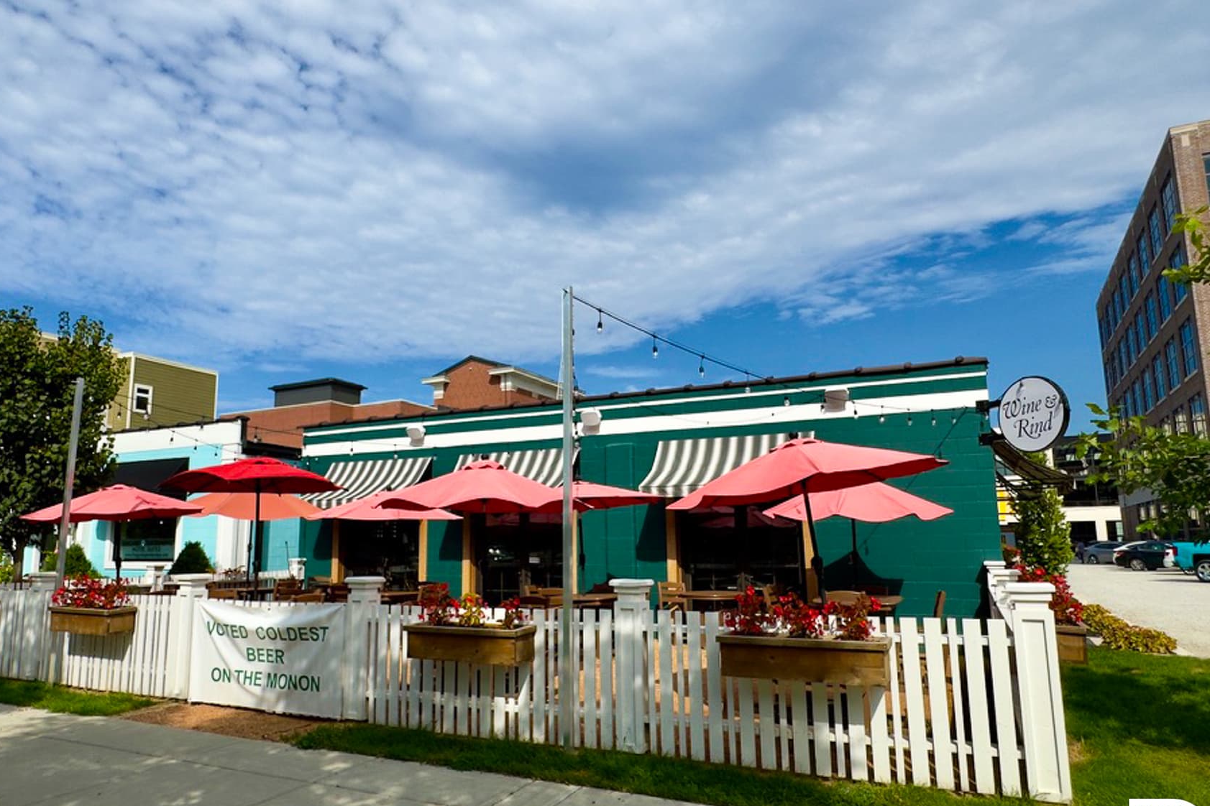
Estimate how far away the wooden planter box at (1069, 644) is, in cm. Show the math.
Opposite edges: (1071, 625), (1071, 664)
Real span: about 35.3 cm
Apparent span = 664 - 625 = 39 px
Focal length: about 740 px
Distance = focal length * real span / apparent span = 740 * 35.3 / 39 = 669.8 cm
